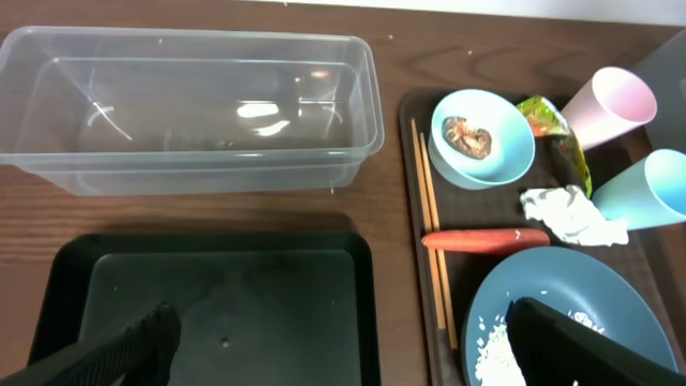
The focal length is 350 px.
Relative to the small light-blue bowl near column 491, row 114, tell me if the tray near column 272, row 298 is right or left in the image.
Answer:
left
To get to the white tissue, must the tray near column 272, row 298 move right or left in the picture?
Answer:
right
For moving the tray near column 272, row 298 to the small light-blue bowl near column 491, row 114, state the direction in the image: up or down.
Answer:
up
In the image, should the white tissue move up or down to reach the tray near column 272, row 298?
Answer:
down
